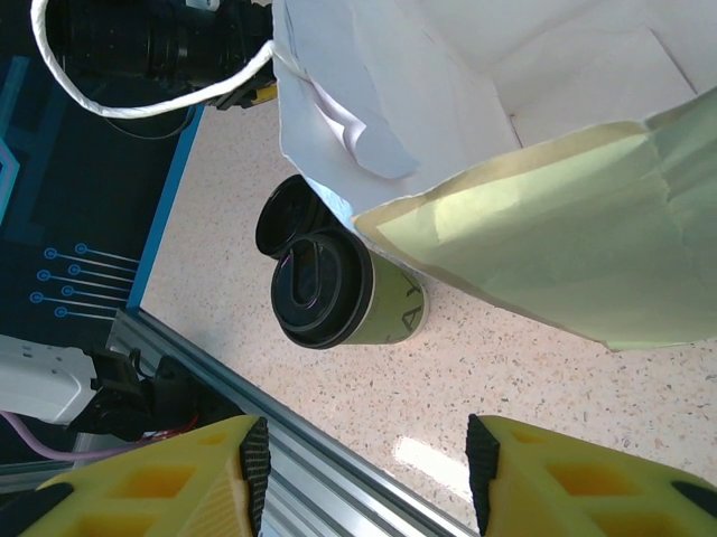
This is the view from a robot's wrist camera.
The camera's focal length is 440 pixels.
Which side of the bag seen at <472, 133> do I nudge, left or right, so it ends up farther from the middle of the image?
left

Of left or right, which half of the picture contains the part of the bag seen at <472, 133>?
right

